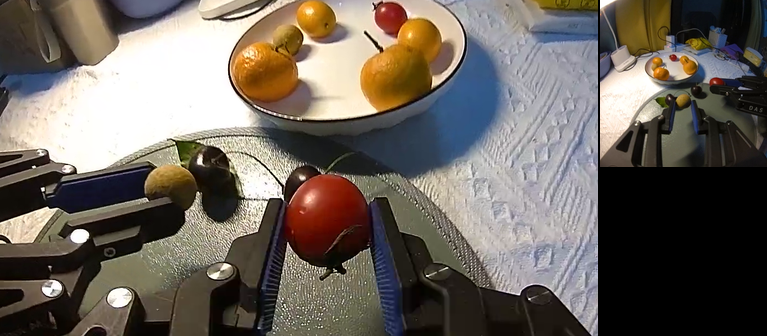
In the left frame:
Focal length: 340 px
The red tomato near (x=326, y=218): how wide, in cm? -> 2.9 cm.
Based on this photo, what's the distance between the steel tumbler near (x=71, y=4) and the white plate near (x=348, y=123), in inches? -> 13.7 in.
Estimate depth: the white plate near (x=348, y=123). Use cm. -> 17.8 cm.
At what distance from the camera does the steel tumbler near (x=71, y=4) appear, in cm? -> 29.1 cm.
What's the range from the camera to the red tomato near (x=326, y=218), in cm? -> 10.3 cm.
